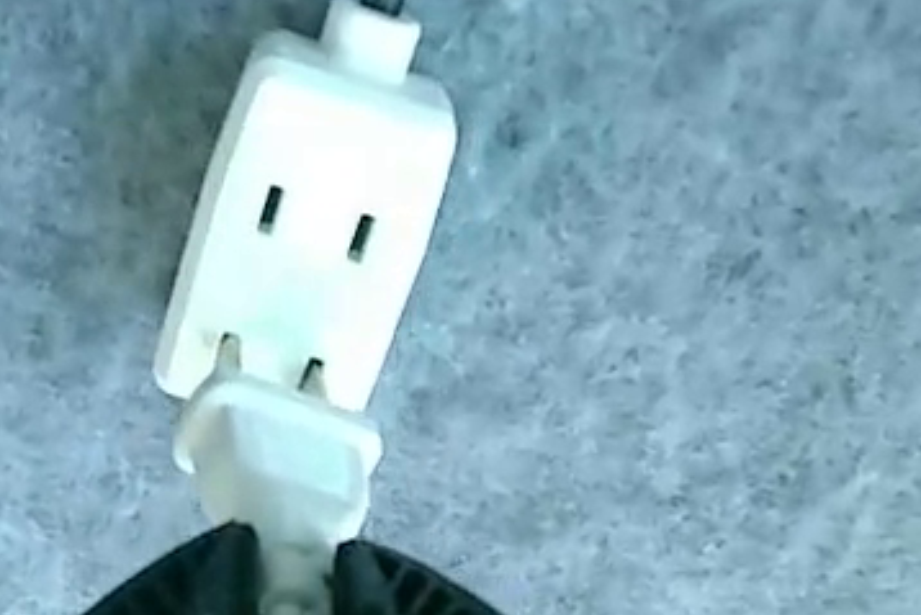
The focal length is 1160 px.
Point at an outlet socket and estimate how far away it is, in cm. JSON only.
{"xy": [307, 240], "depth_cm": 14.6}
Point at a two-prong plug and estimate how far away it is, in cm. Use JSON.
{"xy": [279, 461], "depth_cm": 13.3}
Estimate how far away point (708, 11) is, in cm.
15.7
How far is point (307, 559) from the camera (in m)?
0.12
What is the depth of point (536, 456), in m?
0.18
